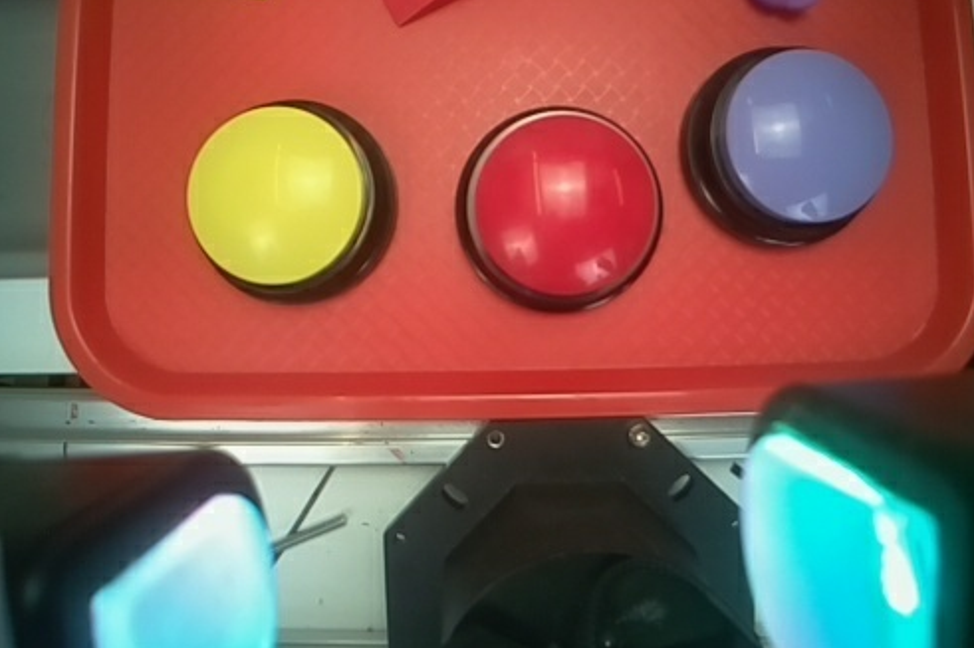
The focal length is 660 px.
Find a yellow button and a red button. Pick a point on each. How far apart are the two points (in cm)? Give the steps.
Yellow button: pixel (284, 197), depth ≈ 25.7 cm
Red button: pixel (564, 205), depth ≈ 25.9 cm
Offset across the image ≈ 11.0 cm
Depth offset = 25.9 - 25.7 = 0.2 cm
Total distance = √(offset across the image² + depth offset²) = √(11.0² + 0.2²) = 11.0 cm
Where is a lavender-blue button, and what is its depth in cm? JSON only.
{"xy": [792, 141], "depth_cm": 26.1}
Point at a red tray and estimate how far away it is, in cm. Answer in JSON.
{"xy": [530, 353], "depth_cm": 28.8}
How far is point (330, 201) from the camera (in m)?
0.259
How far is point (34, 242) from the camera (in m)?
0.302
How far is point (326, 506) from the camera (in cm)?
29.0
